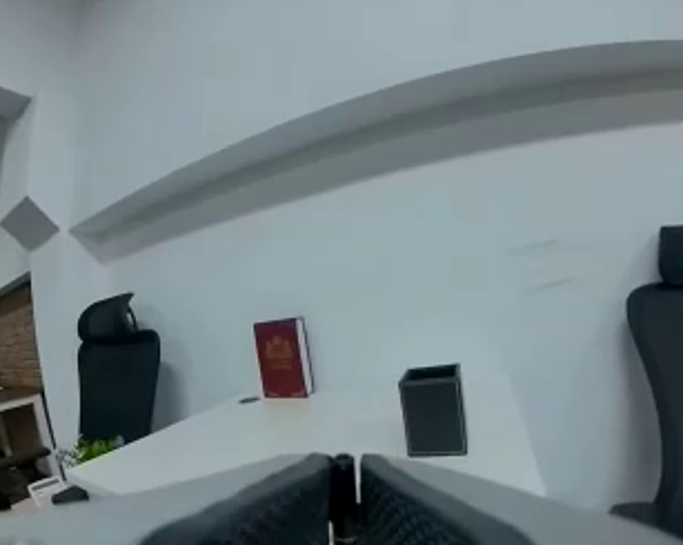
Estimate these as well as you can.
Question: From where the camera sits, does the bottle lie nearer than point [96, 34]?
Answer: not in the image

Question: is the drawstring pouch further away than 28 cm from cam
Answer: not in this picture

Question: Compute the norm of the vector from the pen holder @ [434, 408] to point [150, 279].
Answer: 116.6 cm

